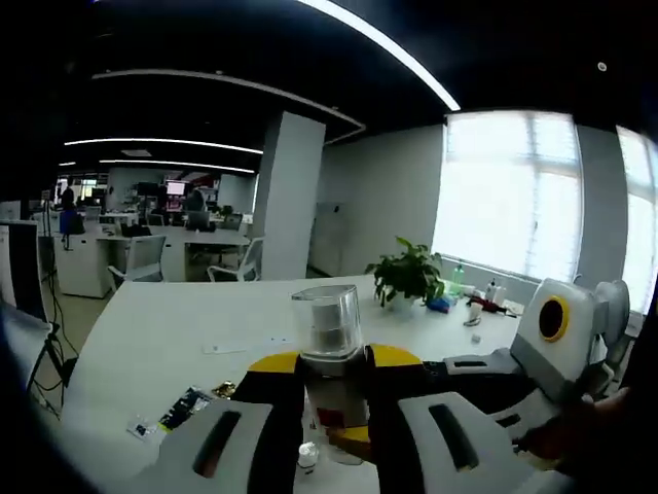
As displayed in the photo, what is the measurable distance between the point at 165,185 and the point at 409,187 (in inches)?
200.58

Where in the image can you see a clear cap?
(327, 327)

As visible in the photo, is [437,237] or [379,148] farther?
[379,148]

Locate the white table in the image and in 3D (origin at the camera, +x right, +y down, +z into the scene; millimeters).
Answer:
(154, 329), at (-598, 278, 505)

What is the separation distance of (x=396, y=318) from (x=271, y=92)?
290.9 centimetres

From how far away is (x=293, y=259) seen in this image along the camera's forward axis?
3.231 meters

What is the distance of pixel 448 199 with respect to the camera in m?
2.285

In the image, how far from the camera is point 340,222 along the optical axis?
3.689 metres

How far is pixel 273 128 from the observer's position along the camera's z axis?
286.9cm

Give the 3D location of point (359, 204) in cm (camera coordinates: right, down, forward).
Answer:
(41.4, -67.3, 338.9)

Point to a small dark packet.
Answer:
[183,410]

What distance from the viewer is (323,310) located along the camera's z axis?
87 mm

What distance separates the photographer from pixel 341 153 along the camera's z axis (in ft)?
12.454

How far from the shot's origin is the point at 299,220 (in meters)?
3.167

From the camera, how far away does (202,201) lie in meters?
3.860

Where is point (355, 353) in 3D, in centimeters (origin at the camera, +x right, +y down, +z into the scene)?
(1.0, 4.9, 9.2)

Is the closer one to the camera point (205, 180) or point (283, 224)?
point (283, 224)

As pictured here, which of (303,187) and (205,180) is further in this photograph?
(205,180)

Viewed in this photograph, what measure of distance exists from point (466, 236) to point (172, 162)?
22.048ft

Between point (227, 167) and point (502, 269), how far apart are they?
21.128ft

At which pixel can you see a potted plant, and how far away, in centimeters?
[409,278], 94.7 centimeters
